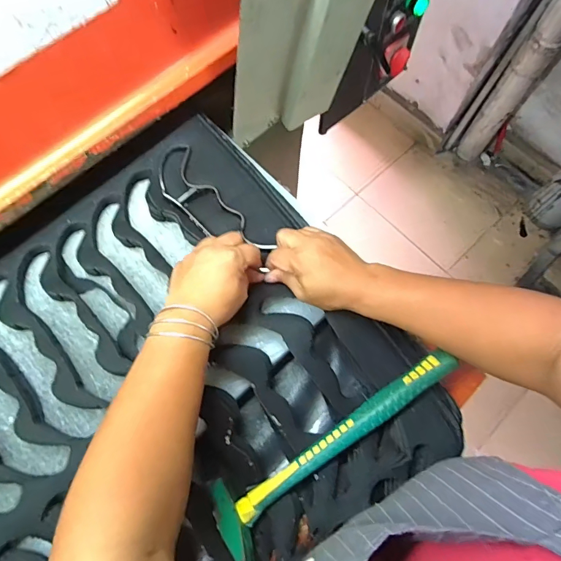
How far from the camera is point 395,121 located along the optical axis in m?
1.799

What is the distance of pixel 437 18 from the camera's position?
1404mm

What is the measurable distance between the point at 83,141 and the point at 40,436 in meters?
0.326

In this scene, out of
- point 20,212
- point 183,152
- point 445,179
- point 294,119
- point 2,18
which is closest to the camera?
point 2,18

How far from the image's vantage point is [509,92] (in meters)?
1.492

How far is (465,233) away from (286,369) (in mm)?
1472

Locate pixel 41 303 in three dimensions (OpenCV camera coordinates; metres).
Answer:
(-0.291, 0.028, 0.491)

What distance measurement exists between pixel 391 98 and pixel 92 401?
1766 millimetres

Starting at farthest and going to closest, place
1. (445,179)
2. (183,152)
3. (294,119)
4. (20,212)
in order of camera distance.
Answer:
(445,179), (294,119), (183,152), (20,212)

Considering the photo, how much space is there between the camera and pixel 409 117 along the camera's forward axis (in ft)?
5.850

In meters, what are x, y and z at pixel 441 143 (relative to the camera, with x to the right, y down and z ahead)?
(0.726, -0.615, 1.817)

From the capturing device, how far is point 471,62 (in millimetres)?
1436

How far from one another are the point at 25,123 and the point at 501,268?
1.669 metres

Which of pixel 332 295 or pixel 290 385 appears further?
pixel 290 385

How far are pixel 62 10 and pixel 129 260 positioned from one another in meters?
0.262

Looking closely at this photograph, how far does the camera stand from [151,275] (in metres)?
0.509

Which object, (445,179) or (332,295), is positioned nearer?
(332,295)

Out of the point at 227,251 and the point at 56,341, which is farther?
the point at 56,341

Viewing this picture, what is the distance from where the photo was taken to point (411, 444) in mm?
419

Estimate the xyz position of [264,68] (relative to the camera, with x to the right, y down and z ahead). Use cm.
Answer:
(-2.1, -27.7, 53.2)

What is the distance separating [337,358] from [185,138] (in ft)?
1.156

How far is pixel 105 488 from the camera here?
0.882 ft

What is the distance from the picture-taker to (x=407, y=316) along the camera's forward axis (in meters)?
0.407
